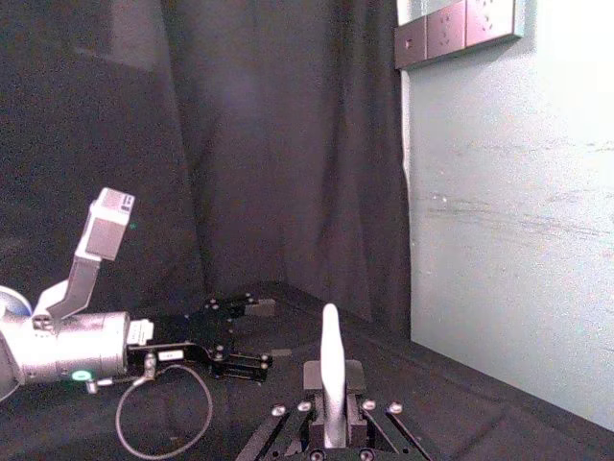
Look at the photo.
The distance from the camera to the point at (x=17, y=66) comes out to 63.9 centimetres.
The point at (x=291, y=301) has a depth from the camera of 78.4 centimetres.
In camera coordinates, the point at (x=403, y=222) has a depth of 89.9 centimetres.
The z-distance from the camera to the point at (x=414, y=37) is 79.9 centimetres.
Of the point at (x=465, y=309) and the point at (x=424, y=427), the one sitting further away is the point at (x=465, y=309).
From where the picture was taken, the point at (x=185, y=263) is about 82.3 centimetres away.
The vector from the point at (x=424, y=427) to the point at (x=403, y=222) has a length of 56.4 centimetres.
